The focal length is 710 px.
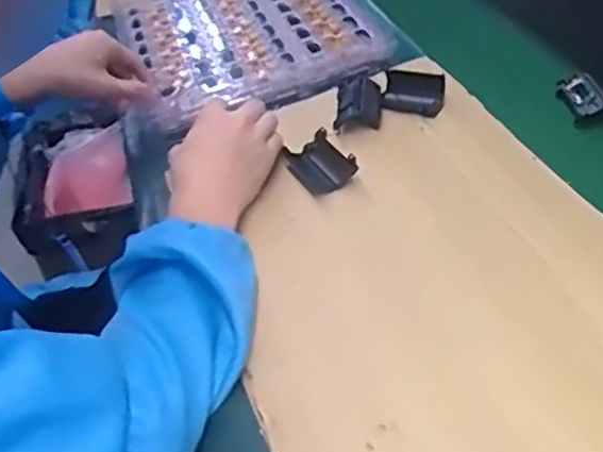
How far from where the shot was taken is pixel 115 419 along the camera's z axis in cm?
43.3

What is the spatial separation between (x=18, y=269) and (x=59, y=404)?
783mm

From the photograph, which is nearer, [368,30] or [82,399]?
[82,399]

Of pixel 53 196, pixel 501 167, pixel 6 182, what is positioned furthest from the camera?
pixel 53 196

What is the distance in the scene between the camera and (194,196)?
2.041 ft

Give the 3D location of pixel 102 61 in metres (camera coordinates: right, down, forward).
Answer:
(-0.208, -0.174, 0.763)

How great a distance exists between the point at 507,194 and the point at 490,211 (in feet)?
0.080

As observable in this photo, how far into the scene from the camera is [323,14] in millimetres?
905

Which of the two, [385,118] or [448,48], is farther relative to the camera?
[448,48]

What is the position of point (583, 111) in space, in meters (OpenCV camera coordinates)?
(0.274, -0.112, 0.669)

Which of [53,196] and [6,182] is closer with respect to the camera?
[6,182]

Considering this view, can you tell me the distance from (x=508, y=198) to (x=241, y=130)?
25.0 centimetres

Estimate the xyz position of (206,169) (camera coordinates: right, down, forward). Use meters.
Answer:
(-0.083, -0.050, 0.637)

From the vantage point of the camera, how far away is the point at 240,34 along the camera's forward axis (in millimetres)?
897

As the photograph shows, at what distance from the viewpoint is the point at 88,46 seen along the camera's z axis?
75.8cm

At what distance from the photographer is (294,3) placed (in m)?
0.958

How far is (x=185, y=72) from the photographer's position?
85.1 cm

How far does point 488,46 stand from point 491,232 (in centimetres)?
46.0

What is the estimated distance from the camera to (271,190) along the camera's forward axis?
25.92 inches

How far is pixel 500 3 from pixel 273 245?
1050 millimetres

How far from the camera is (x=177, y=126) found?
0.771m

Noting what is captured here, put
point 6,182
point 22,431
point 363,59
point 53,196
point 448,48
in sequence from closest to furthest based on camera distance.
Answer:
point 22,431, point 363,59, point 448,48, point 6,182, point 53,196

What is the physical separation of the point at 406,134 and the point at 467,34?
0.320 metres
